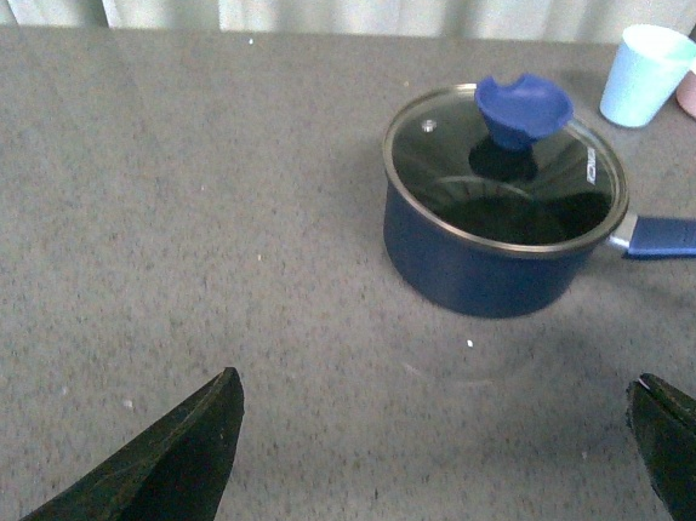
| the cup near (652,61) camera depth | 45.8 cm |
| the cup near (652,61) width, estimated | 6.5 cm |
